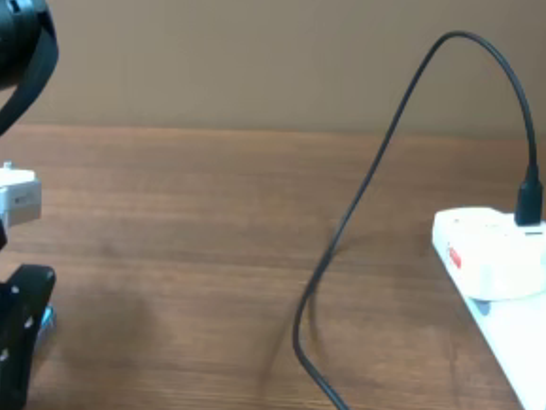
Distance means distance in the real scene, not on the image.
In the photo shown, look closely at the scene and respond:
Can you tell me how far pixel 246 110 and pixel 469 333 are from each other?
36.0cm

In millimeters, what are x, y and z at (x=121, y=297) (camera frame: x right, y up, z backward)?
(-99, -60, -412)

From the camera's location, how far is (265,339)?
14.78 inches

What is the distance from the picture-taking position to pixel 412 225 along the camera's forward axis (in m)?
0.482

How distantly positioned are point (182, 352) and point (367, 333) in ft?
0.362

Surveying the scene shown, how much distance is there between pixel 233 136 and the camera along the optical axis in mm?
632

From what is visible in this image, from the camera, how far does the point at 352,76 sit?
2.033ft

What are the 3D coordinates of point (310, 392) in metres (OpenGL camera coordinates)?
(0.021, -0.100, -0.340)

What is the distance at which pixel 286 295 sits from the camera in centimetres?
41.0

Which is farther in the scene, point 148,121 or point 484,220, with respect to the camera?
point 148,121

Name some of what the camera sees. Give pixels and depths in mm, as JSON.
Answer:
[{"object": "red switches", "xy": [454, 257], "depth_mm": 387}]

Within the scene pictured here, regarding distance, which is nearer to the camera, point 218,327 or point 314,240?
point 218,327

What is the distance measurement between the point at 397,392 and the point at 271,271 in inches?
5.10

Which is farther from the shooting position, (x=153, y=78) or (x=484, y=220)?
(x=153, y=78)

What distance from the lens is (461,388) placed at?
33.8 centimetres

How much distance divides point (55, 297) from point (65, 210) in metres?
0.114

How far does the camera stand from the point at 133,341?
1.236ft

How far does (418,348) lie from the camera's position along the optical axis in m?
0.364
